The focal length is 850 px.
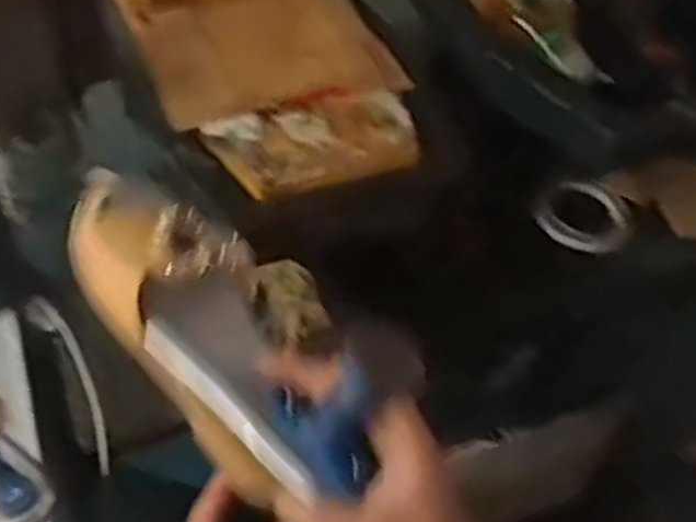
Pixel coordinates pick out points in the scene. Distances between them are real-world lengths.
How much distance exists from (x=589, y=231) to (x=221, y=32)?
0.413 metres

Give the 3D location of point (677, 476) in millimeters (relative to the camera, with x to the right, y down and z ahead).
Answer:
(491, 325, 1277)

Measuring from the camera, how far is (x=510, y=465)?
4.350 ft

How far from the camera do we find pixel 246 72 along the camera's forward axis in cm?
77.8

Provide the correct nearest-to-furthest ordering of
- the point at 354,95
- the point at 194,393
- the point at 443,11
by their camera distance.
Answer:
the point at 194,393
the point at 354,95
the point at 443,11

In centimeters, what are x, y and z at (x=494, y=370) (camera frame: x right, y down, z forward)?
(14.9, 11.4, 87.7)

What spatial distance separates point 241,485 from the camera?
0.464 m

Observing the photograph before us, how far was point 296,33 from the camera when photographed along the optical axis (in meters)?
0.789

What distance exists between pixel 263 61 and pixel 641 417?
0.809 meters

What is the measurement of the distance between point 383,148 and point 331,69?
0.115 meters

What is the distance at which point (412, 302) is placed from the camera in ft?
2.785

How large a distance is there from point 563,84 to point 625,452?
0.697 meters

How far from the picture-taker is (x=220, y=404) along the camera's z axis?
0.477 m

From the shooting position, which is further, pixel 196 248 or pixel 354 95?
pixel 354 95

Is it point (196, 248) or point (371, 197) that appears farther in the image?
point (371, 197)

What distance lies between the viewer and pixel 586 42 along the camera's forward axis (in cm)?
86.4

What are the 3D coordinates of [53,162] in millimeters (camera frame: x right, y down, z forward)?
(-238, -78, 678)

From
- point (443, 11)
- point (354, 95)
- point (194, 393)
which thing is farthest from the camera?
point (443, 11)

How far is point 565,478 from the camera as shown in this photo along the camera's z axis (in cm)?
131.4

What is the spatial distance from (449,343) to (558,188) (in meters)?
0.211

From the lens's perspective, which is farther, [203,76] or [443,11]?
[443,11]

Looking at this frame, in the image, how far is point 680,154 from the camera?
38.35 inches

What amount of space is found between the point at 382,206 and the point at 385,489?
0.401 meters
